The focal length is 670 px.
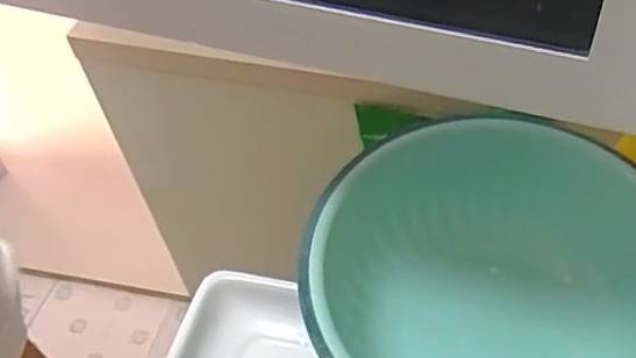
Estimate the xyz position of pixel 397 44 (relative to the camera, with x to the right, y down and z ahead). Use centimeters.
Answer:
(4.9, -8.2, 40.9)

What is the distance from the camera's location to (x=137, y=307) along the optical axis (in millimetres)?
1626

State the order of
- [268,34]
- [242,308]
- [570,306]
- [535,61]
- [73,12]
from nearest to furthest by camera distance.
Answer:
[535,61] < [268,34] < [73,12] < [570,306] < [242,308]

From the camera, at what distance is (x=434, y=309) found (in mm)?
639

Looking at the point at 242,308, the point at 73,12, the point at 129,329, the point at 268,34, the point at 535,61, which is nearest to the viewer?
the point at 535,61

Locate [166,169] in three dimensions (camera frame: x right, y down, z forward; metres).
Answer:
(-0.221, -0.013, 1.053)

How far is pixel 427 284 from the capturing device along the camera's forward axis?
651 millimetres

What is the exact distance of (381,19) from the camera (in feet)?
1.304

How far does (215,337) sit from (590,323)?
36.6 cm

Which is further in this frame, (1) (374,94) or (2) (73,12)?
(1) (374,94)

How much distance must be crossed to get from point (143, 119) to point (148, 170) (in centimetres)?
10.0

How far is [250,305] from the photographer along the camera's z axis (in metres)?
0.688

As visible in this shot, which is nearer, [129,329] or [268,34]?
[268,34]

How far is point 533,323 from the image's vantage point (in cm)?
61.9

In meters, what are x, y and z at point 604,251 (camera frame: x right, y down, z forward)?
(0.280, 0.071, 0.618)

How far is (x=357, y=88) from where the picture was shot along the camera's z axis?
0.861 meters

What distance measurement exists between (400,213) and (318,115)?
292mm

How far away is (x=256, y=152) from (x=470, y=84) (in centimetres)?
58.3

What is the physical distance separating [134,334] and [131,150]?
682mm

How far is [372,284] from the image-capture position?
64.1cm

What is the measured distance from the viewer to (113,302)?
163.3 cm

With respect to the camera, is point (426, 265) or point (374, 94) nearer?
point (426, 265)

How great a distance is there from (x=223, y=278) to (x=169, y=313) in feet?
3.168
